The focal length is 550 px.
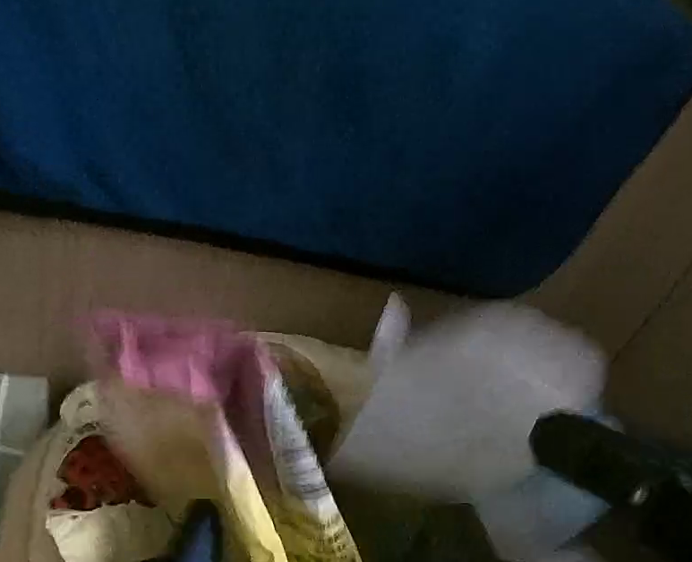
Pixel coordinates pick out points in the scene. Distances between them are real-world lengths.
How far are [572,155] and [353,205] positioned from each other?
0.13 meters

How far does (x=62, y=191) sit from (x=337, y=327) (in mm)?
167

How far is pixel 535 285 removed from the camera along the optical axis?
0.35 m

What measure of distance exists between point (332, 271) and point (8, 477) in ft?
0.58

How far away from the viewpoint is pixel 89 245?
20.2 cm

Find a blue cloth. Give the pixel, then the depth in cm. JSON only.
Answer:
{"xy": [288, 24], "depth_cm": 17.4}

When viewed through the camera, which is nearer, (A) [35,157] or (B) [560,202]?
(A) [35,157]

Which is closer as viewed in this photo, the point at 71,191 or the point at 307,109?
the point at 71,191

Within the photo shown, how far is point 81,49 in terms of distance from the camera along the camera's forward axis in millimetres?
147

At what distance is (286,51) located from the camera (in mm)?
180

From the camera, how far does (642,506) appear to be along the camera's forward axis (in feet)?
0.41

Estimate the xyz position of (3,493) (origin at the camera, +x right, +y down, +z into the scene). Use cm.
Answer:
(-14.0, 8.2, 18.0)

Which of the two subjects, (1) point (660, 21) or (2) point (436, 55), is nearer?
(2) point (436, 55)

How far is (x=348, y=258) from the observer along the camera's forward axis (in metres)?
0.26

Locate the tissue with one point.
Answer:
(467,409)

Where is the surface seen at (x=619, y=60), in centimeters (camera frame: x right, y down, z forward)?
(14.1, -11.9, 24.6)

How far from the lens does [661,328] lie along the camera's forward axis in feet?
1.11

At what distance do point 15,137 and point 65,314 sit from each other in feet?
0.30

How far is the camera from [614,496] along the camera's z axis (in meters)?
0.13
